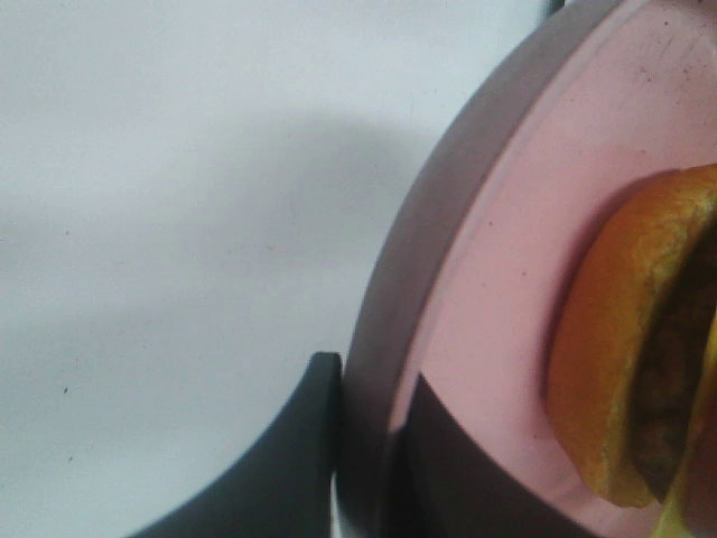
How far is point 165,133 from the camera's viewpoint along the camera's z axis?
23.7cm

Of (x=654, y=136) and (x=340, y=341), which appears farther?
(x=340, y=341)

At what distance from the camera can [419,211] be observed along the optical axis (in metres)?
0.093

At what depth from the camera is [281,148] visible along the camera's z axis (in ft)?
0.907

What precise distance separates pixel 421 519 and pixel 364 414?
0.073 ft

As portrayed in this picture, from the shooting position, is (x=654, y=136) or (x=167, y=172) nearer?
(x=654, y=136)

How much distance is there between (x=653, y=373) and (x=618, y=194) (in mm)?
47

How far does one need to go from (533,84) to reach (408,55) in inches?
9.50

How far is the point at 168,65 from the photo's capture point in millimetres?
231

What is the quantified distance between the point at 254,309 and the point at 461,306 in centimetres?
17.9

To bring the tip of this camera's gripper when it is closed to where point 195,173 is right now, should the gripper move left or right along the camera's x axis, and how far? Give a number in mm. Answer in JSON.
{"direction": "left", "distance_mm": 73}

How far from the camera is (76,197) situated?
222 mm

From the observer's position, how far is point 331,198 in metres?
0.305

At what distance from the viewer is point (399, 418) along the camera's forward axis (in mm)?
88

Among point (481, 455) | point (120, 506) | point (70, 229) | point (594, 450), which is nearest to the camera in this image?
point (481, 455)

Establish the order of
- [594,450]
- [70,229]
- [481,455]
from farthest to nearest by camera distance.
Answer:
1. [70,229]
2. [594,450]
3. [481,455]

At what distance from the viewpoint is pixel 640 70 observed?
0.134 meters

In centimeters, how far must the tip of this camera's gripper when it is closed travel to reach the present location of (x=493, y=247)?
4.6

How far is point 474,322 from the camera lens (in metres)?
0.135

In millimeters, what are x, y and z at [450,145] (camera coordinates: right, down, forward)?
(16, -18, 95)

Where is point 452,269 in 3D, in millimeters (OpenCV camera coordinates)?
(14, 3, 84)

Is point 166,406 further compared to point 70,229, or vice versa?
point 166,406

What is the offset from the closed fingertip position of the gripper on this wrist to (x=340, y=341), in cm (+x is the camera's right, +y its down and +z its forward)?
(-1.2, 2.5, 21.9)

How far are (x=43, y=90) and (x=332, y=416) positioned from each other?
0.177 meters

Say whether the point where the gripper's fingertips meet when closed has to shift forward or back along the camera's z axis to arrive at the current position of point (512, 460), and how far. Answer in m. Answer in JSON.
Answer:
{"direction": "forward", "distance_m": 0.034}

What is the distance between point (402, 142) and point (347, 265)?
0.079 m

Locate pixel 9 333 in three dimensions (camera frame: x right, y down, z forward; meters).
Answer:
(-0.135, 0.033, 0.219)
